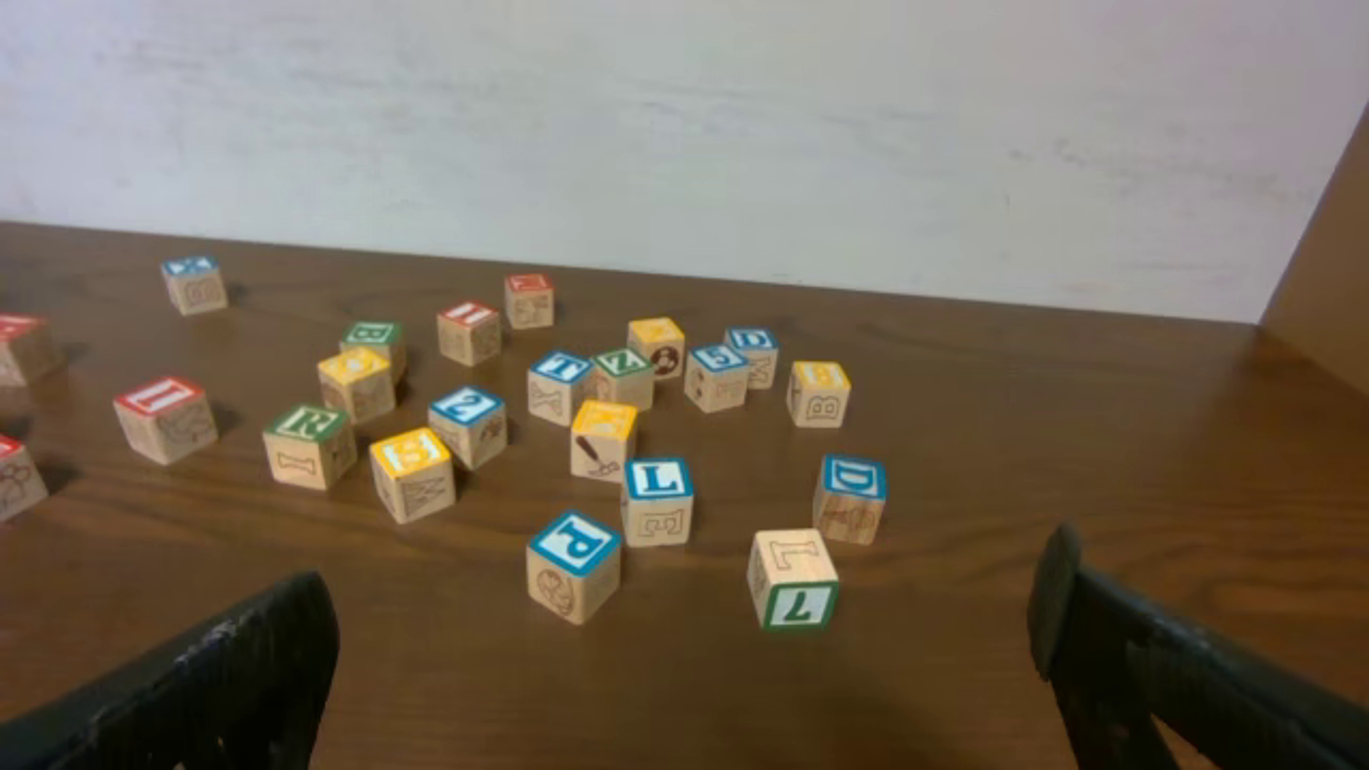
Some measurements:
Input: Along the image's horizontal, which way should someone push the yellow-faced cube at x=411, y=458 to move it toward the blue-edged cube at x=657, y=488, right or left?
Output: Right
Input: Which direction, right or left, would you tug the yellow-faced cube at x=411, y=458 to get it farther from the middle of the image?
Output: Left
